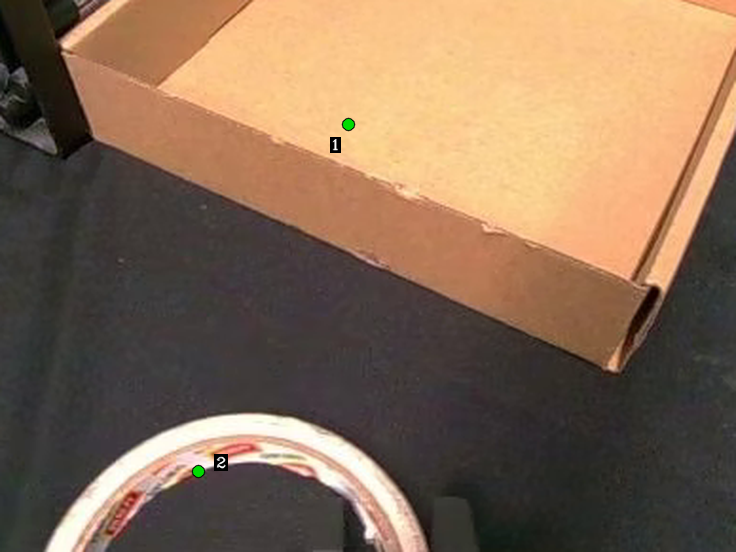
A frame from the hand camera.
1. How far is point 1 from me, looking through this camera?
27.4 centimeters.
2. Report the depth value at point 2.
19.3 centimeters.
